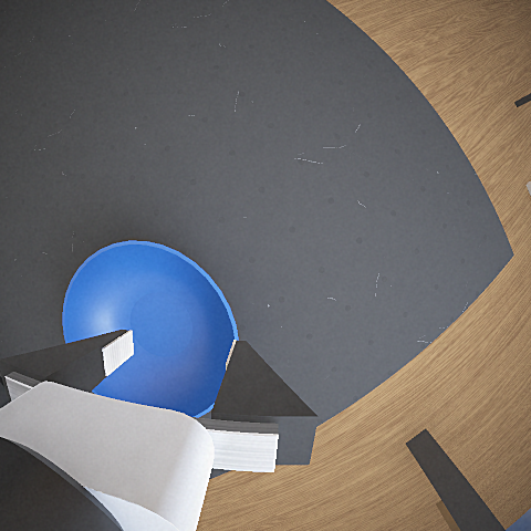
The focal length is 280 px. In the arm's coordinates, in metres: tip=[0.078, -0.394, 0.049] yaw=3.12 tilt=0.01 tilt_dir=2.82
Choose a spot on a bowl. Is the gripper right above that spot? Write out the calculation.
Bowl: at (159, 323)
Spot straight below the gripper: (213, 306)
Gap right in the image ~ -0.057 m
Gap up in the image ~ -0.026 m
Image right, in the arm's axes = (cos(yaw), sin(yaw)) = (cos(3.12), sin(3.12)) = (-1.000, 0.022)
Image up, in the arm's axes = (-sin(yaw), cos(yaw)) = (-0.022, -1.000)
Move = gap right * image right + gap up * image up = -0.057 * (-1.000, 0.022) + (-0.026) * (-0.022, -1.000) = (0.058, 0.025) m
New position = tip + move = (0.078, -0.394) + (0.058, 0.025) = (0.136, -0.369) m
Distance to move = sqrt(0.058**2 + 0.025**2) = 0.063 m
Lined up (within 0.02 m)? 0.063 >= 0.02, so no
